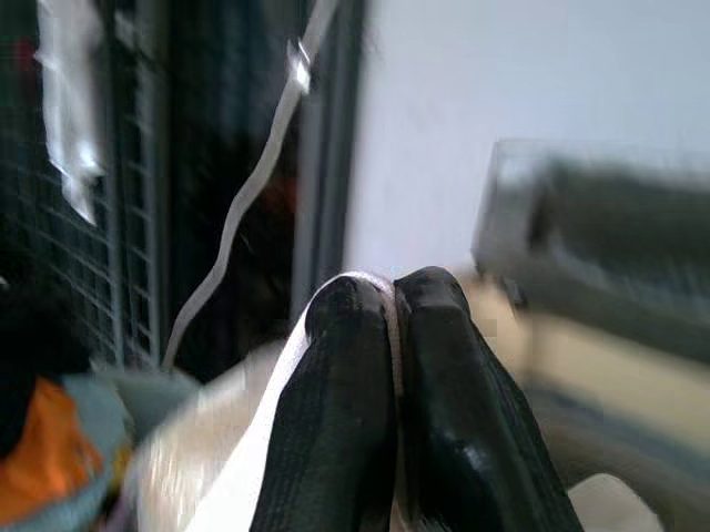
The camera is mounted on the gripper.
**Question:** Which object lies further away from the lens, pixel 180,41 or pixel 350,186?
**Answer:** pixel 180,41

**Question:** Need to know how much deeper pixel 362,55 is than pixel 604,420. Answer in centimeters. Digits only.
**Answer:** 28.6

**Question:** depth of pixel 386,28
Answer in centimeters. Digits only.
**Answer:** 62.4

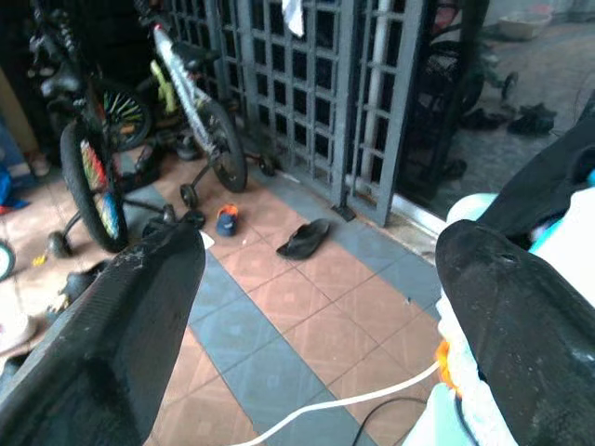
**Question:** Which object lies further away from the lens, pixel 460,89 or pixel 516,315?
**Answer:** pixel 460,89

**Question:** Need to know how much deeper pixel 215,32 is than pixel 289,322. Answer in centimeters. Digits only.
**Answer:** 45.1

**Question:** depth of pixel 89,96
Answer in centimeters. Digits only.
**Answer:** 116.2

